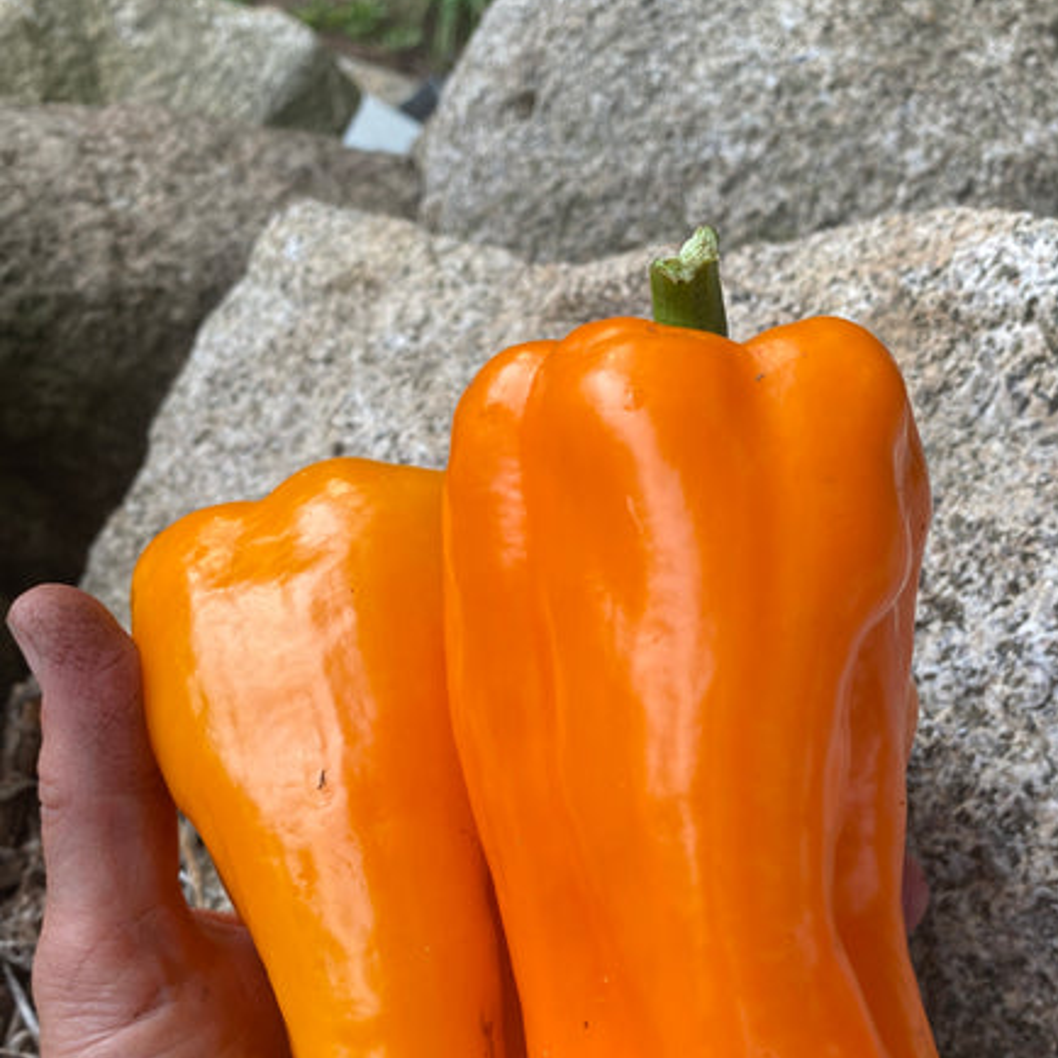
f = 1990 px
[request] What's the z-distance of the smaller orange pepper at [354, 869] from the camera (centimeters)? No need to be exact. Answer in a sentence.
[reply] In camera coordinates, the smaller orange pepper at [354, 869] has a depth of 35cm.
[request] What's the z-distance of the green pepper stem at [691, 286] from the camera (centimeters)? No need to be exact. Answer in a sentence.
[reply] In camera coordinates, the green pepper stem at [691, 286] has a depth of 34cm.
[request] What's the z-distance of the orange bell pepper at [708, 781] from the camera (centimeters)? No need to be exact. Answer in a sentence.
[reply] In camera coordinates, the orange bell pepper at [708, 781] has a depth of 32cm.
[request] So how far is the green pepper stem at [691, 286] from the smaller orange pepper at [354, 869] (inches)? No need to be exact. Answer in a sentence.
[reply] The straight-line distance between the green pepper stem at [691, 286] and the smaller orange pepper at [354, 869] is 5in.
